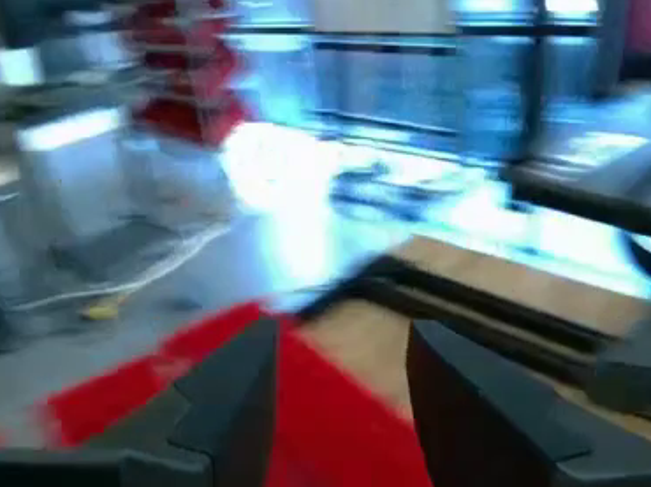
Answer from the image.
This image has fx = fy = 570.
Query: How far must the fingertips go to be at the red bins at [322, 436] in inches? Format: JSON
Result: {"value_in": 15.1}
